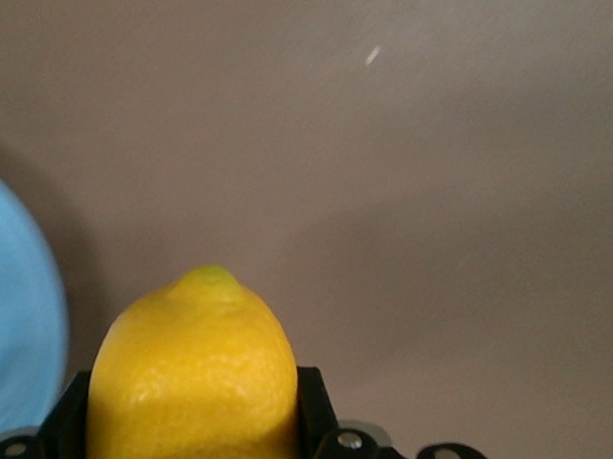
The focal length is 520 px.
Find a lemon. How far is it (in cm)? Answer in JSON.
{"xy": [193, 399], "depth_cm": 12.3}
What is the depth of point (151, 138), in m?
0.257
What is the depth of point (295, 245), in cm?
26.5
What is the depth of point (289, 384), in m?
0.134
